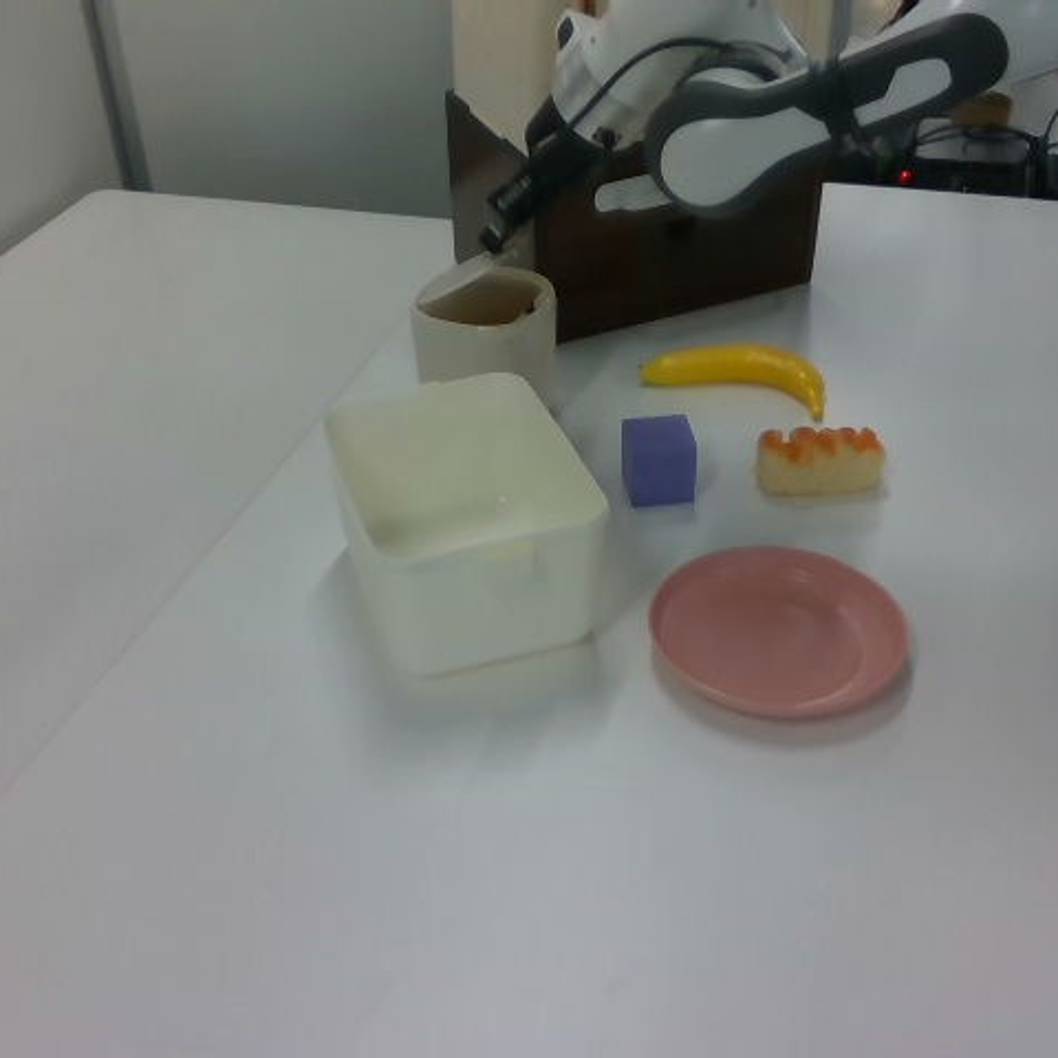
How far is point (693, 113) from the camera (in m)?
0.981
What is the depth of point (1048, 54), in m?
0.904
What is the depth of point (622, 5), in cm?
104.1
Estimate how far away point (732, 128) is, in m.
0.971
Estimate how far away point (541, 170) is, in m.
1.163
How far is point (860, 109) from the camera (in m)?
0.935
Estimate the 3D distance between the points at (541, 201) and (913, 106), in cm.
36.5
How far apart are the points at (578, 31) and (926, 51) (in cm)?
32.0
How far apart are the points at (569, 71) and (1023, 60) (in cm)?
35.4
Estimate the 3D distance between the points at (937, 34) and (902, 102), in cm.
4.9
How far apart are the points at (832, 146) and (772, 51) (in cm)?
11.8
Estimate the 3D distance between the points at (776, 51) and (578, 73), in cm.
15.8
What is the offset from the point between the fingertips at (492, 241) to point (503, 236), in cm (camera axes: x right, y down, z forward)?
1.0, 0.0, -2.0
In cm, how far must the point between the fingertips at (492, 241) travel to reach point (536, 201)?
8.8
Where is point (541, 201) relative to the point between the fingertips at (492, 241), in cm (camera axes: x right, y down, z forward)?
4.0, -1.8, -8.1
